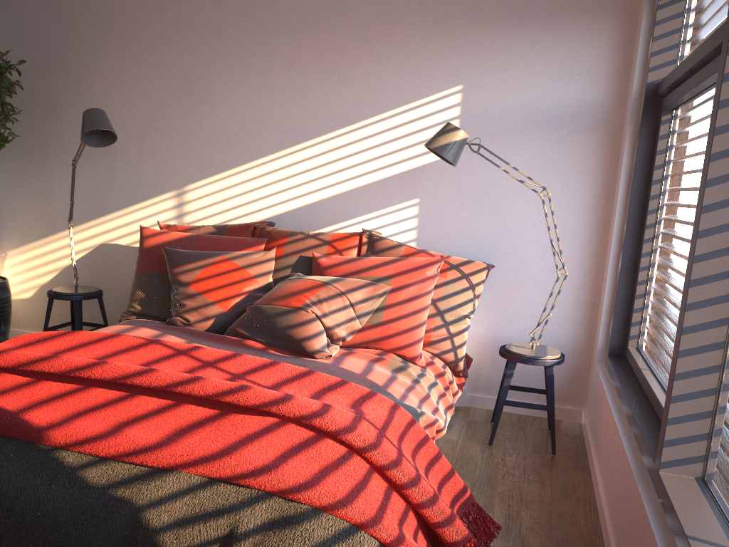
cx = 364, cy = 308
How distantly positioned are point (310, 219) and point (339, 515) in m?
2.49

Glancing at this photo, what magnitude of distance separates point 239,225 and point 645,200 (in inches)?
89.2

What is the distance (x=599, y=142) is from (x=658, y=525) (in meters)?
2.29

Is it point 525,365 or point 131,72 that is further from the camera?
point 131,72

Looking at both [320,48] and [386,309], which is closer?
[386,309]

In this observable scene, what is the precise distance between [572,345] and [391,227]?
4.12 ft

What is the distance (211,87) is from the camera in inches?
155

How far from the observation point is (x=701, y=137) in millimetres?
2397

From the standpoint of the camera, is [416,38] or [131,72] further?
[131,72]

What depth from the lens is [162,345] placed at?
2.43 meters

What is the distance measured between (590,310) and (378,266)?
50.0 inches

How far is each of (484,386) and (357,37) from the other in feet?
7.17

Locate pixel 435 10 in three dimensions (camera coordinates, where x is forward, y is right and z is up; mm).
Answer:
(3514, 395, 1660)

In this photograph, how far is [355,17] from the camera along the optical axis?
3632 mm

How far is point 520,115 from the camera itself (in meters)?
3.49

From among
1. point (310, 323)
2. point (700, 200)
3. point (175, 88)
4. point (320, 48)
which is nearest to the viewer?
point (700, 200)

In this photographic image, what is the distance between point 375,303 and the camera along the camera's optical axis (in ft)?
10.1

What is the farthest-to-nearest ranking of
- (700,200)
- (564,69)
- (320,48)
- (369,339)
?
1. (320,48)
2. (564,69)
3. (369,339)
4. (700,200)

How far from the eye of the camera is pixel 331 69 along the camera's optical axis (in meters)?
3.72

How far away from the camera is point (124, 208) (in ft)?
13.9

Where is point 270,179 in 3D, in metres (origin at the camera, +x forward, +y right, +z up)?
(3.94, -0.59, 0.80)

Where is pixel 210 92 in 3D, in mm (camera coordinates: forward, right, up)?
(3944, -964, 1346)

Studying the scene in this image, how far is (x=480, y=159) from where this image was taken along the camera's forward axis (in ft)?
11.8
